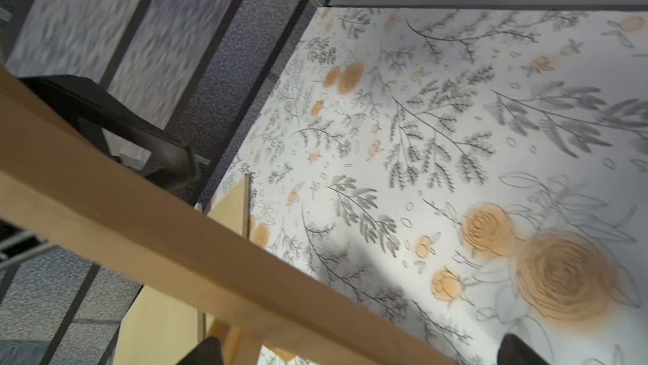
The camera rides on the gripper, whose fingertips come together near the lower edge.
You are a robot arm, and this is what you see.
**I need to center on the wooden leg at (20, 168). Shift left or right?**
left

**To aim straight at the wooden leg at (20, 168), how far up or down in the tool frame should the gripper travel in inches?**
up 2.4 in

